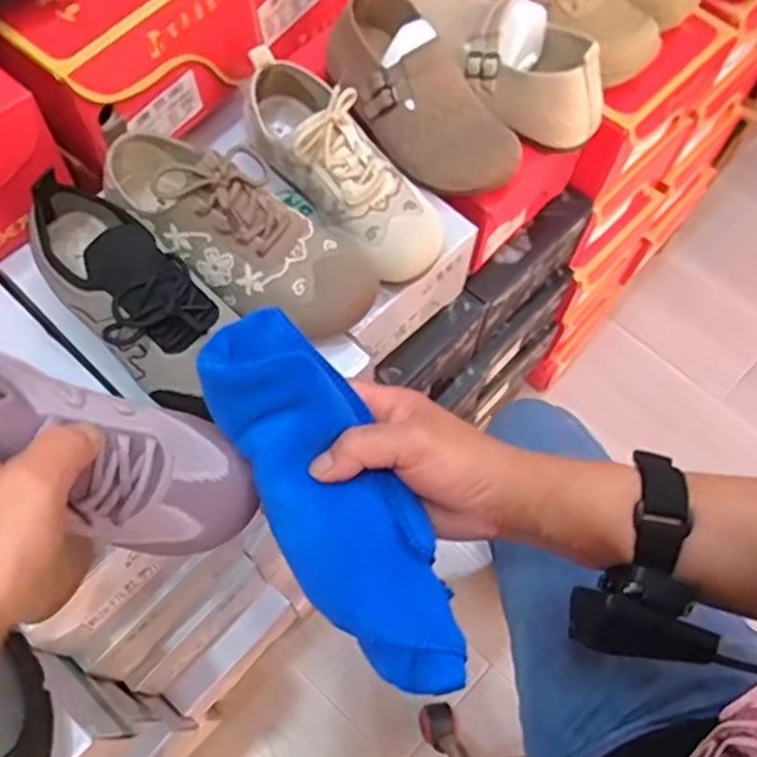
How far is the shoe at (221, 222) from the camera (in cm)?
50.2
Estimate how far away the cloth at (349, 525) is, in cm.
35.7
